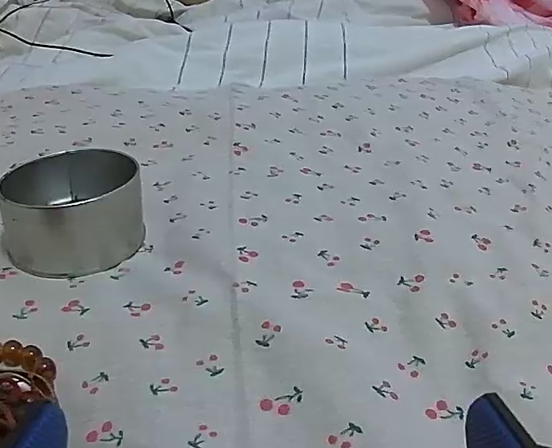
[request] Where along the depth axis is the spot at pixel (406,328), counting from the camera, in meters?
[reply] 0.24
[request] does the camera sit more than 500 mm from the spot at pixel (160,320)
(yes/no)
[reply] no
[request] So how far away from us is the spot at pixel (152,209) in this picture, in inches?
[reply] 14
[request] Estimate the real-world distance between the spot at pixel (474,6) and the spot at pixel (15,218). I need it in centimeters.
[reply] 85
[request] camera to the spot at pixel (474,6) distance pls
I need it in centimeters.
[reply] 80
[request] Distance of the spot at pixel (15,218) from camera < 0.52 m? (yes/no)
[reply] yes
